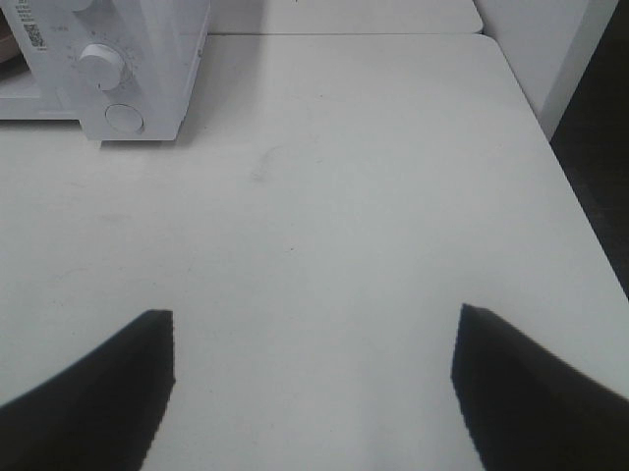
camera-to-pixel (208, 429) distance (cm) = 34.7
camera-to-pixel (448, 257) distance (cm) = 44.7
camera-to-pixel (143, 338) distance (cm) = 10.0
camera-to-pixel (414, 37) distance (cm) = 69.7
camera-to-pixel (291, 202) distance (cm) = 48.7
